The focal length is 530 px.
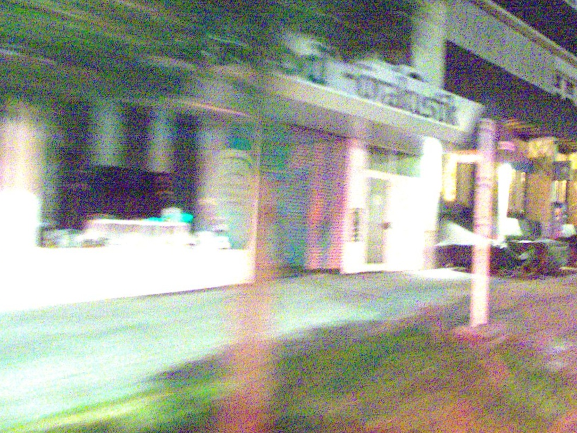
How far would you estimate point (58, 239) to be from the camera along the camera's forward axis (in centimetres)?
760

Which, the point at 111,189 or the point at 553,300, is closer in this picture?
the point at 111,189

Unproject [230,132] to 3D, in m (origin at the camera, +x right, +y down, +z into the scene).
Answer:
(-1.27, -1.75, 11.31)

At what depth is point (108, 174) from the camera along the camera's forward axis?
25.7 feet

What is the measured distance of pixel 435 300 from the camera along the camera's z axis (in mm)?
8366

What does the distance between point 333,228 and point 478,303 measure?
12.6 ft

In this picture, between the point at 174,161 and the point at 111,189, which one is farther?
the point at 174,161

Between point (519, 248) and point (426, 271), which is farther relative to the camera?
point (519, 248)

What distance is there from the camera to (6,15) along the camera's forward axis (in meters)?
1.39

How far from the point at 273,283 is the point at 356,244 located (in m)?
2.95

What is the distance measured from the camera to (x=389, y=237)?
12201mm

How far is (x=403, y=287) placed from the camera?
9527mm

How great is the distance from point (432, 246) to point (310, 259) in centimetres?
341

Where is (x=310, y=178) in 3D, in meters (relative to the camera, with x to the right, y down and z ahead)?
(0.49, -0.82, 12.08)

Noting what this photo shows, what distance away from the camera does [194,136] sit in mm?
9288

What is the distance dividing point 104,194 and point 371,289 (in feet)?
15.0

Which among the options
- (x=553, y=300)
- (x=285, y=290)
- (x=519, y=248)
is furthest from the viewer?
(x=519, y=248)

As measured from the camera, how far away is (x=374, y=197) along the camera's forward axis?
11.7m

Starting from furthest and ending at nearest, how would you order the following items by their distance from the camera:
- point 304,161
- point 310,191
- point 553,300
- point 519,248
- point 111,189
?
point 519,248 > point 304,161 > point 310,191 > point 553,300 > point 111,189

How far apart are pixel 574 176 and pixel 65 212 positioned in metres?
20.1

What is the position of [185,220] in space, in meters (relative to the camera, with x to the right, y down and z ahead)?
(-1.82, 0.07, 9.16)

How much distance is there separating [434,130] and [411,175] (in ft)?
7.46

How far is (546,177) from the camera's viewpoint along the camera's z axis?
18695mm
